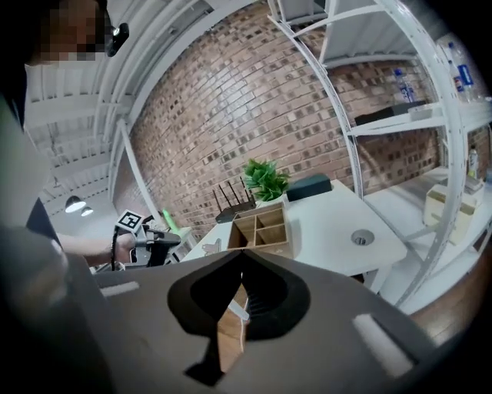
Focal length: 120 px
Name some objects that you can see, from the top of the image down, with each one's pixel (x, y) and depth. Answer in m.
1. green potted plant: [268, 185], 0.487 m
2. wooden compartment box: [261, 229], 0.339 m

